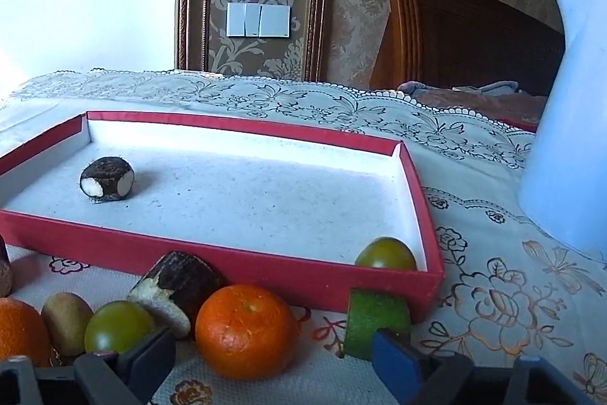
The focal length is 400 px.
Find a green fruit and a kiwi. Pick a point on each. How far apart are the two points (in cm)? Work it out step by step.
Green fruit: pixel (386, 255), depth ≈ 19.6 cm
Kiwi: pixel (67, 324), depth ≈ 15.6 cm
Difference in the image plane ≈ 15.1 cm
Depth difference = 19.6 − 15.6 = 4.0 cm
Distance = √(difference in the image plane² + depth difference²) = √(15.1² + 4.0²) = 15.6 cm
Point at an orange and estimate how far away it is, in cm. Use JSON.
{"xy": [248, 338], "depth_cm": 15.2}
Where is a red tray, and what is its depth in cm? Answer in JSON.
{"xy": [249, 265], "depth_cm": 18.9}
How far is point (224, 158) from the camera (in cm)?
35.1
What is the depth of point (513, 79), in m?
1.385
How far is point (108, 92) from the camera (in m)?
0.578
